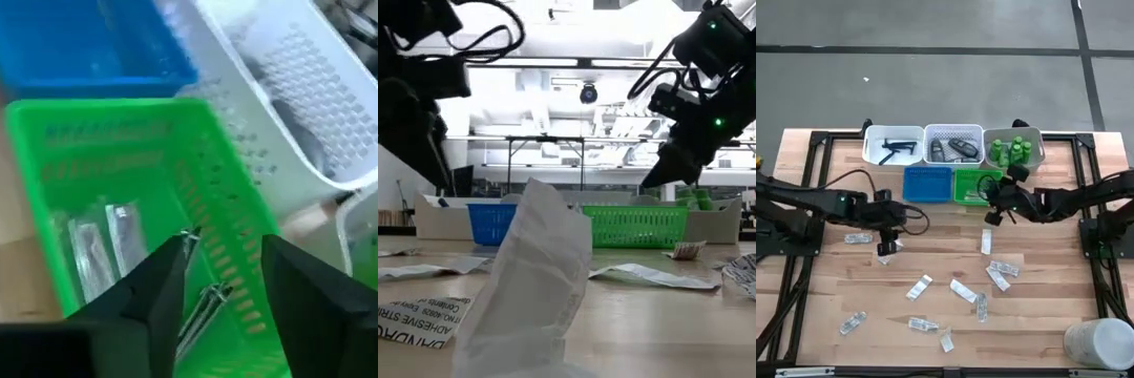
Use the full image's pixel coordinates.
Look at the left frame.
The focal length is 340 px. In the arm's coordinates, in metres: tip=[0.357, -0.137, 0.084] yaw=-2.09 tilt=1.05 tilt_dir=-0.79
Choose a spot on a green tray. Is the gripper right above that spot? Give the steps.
Green tray: pixel (31, 125)
Spot straight below the gripper: (139, 320)
Gap right in the image ≈ -0.074 m
Gap up in the image ≈ 0.065 m
Image right, in the arm's axes = (cos(yaw), sin(yaw)) = (cos(-2.09), sin(-2.09)) = (-0.496, -0.868)
Image up, in the arm's axes = (-sin(yaw), cos(yaw)) = (0.868, -0.496)
Move = gap right × image right + gap up × image up = -0.074 × (-0.496, -0.868) + 0.065 × (0.868, -0.496) = (0.093, 0.032) m
Target = tip + move = (0.357, -0.137) + (0.093, 0.032) = (0.450, -0.105) m
Length of the move = √(0.093² + 0.032²) = 0.098 m
Lined up (within 0.02 m)? 0.098 ≥ 0.02, so no
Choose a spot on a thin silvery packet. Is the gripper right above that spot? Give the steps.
Thin silvery packet: pixel (205, 312)
Spot straight below the gripper: (139, 320)
Gap right in the image ≈ 0.034 m
Gap up in the image ≈ 0.007 m
Image right, in the arm's axes = (cos(yaw), sin(yaw)) = (cos(-2.09), sin(-2.09)) = (-0.496, -0.868)
Image up, in the arm's axes = (-sin(yaw), cos(yaw)) = (0.868, -0.496)
Move = gap right × image right + gap up × image up = 0.034 × (-0.496, -0.868) + 0.007 × (0.868, -0.496) = (-0.011, -0.033) m
Target = tip + move = (0.357, -0.137) + (-0.011, -0.033) = (0.346, -0.170) m
Length of the move = √((-0.011)² + (-0.033)²) = 0.035 m
Lined up (within 0.02 m)? 0.035 ≥ 0.02, so no
